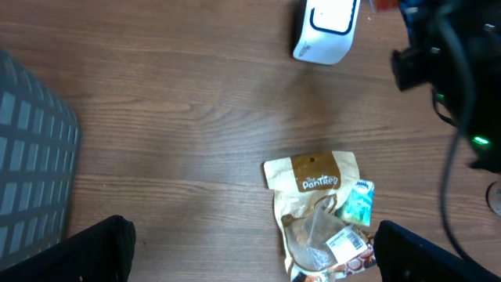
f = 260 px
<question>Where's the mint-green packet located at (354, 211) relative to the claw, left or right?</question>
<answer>Right</answer>
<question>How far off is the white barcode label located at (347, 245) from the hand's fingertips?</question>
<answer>33cm</answer>
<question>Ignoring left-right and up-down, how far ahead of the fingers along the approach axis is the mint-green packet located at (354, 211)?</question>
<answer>25cm</answer>
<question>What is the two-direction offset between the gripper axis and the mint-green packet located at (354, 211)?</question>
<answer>Right by 17cm / down by 21cm</answer>
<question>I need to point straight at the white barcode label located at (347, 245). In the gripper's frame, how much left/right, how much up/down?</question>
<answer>Right by 14cm / down by 22cm</answer>
